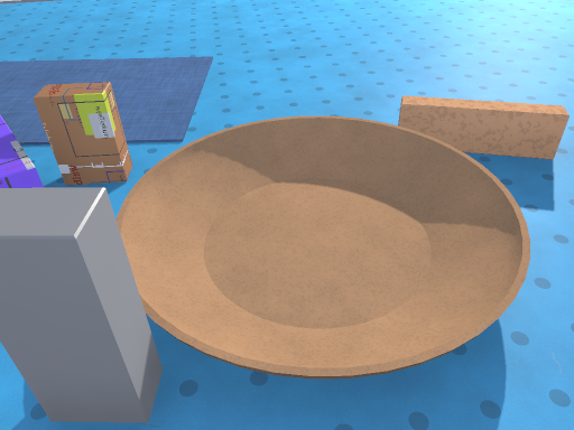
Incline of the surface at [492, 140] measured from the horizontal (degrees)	90
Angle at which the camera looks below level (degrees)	38
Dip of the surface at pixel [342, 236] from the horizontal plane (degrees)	0
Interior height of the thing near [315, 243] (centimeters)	3
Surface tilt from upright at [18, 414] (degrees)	90
